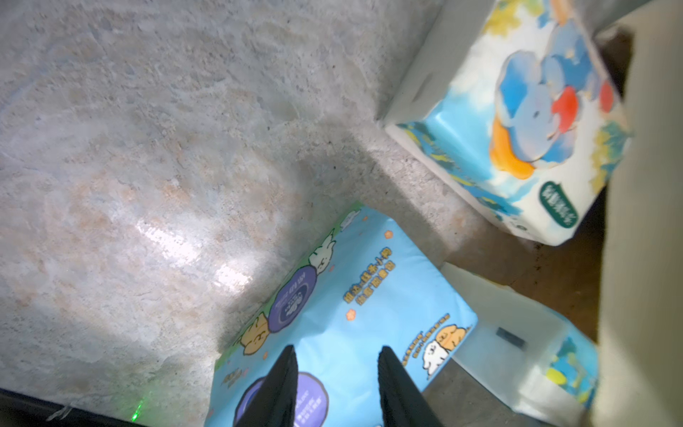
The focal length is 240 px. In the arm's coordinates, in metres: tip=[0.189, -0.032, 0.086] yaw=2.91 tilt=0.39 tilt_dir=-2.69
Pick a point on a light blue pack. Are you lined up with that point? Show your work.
Light blue pack: pixel (364, 295)
Going straight down, the gripper lands at: (323, 319)
Gap right in the image ~ 0.020 m
Gap up in the image ~ 0.009 m
Image right, in the arm's axes = (cos(yaw), sin(yaw)) = (cos(2.91), sin(2.91)) = (-0.973, 0.230)
Image up, in the arm's axes = (-sin(yaw), cos(yaw)) = (-0.230, -0.973)
Move = gap right * image right + gap up * image up = 0.020 * (-0.973, 0.230) + 0.009 * (-0.230, -0.973) = (-0.022, -0.004) m
New position = tip + move = (0.189, -0.032) + (-0.022, -0.004) = (0.167, -0.036) m
Length of the move = sqrt((-0.022)**2 + (-0.004)**2) = 0.022 m
Lined up (within 0.02 m)? 0.022 >= 0.02, so no
